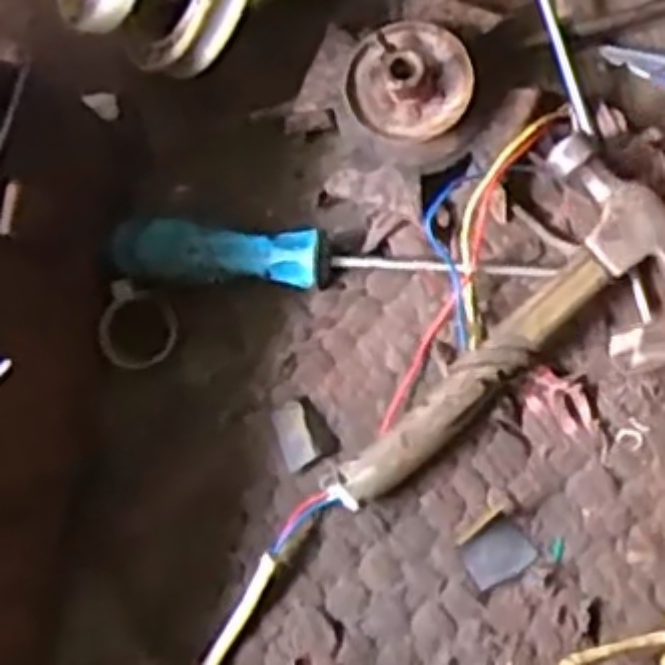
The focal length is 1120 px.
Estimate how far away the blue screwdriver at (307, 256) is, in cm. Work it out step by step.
Opposite edges: (111, 239), (549, 277)
Actual size parallel to the image plane ~ 21.4 cm
Size in pixels = sqrt((549 - 111)**2 + (277 - 239)**2) = 440 px
Depth = focal length * actual size / size in pixels = 1120 * 21.4 / 440 = 54.5 cm
